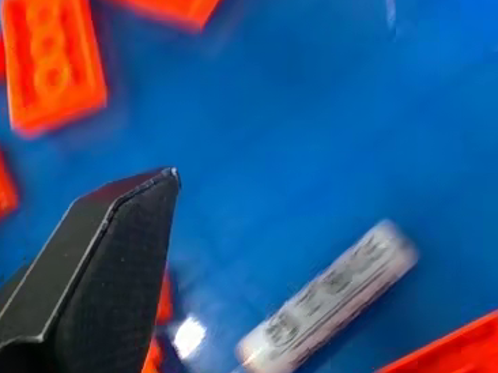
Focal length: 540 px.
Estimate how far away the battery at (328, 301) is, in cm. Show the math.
Physical size ≈ 5.2 cm
Opposite edges: (248, 372), (403, 236)
Size in the image = √((403 - 248)² + (372 - 236)²) = 206 px
Depth = focal length · physical size / size in the image = 540 · 5.2 / 206 = 13.6 cm
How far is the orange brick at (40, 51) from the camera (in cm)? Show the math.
Physical size ≈ 3.1 cm
Opposite edges: (6, 59), (95, 41)
Size in the image = √((95 - 6)² + (59 - 41)²) = 91 px
Depth = focal length · physical size / size in the image = 540 · 3.1 / 91 = 18.4 cm
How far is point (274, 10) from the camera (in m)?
0.18
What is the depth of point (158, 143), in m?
0.17
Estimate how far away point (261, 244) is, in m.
0.15
